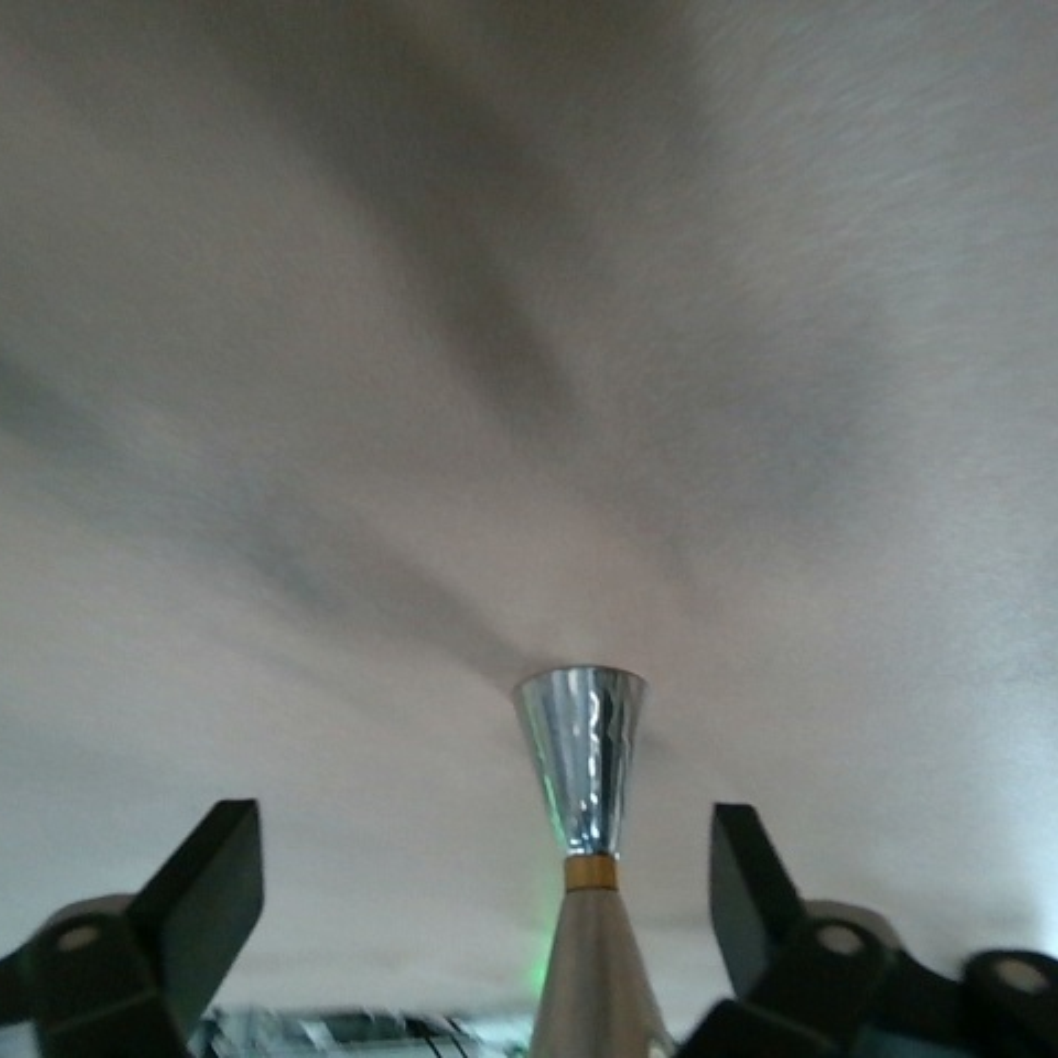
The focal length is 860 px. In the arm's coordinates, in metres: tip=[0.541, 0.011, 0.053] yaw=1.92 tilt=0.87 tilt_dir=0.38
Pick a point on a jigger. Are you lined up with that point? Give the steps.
Jigger: pixel (583, 750)
Where the gripper would land if lowered straight down: (480, 590)
Gap right in the image ≈ 0.024 m
Gap up in the image ≈ -0.058 m
Image right, in the arm's axes = (cos(yaw), sin(yaw)) = (cos(1.92), sin(1.92)) = (-0.342, 0.940)
Image up, in the arm's axes = (-sin(yaw), cos(yaw)) = (-0.940, -0.342)
Move = gap right * image right + gap up * image up = 0.024 * (-0.342, 0.940) + (-0.058) * (-0.940, -0.342) = (0.046, 0.042) m
Goal = tip + move = (0.541, 0.011) + (0.046, 0.042) = (0.587, 0.053) m
Distance to move = sqrt(0.046^2 + 0.042^2) = 0.062 m
Lined up (within 0.02 m)? 0.062 >= 0.02, so no
